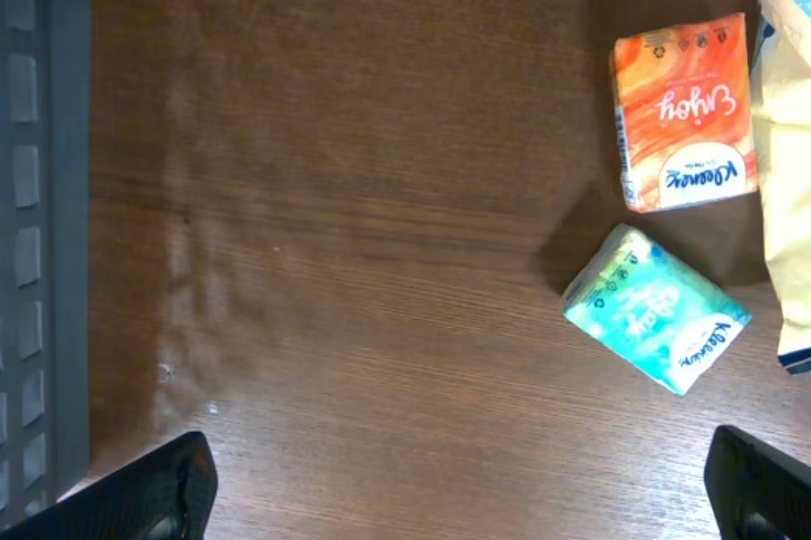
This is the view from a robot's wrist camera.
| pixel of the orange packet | (x=683, y=112) |
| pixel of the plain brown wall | not visible |
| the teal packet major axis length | 3.0 inches |
